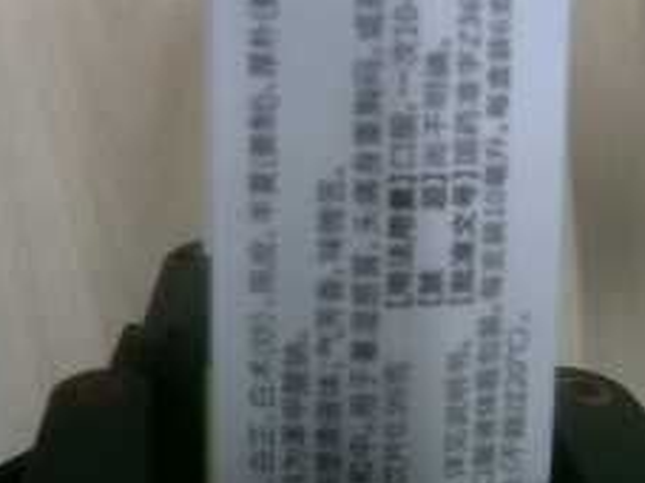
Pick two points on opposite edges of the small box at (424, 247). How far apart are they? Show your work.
Actual size ≈ 3.4 cm
Edge pixels: (208, 247), (558, 247)
Apparent size = 558 - 208 = 350 px
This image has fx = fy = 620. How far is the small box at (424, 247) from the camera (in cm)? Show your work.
Distance = focal length * actual size / apparent size = 620 * 3.4 / 350 = 6.0 cm
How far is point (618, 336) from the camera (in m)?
0.15
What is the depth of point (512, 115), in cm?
5.7
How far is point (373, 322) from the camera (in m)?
0.06
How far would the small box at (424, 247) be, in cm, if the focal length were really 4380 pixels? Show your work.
Distance = focal length * actual size / apparent size = 4380 * 3.4 / 350 = 42.5 cm
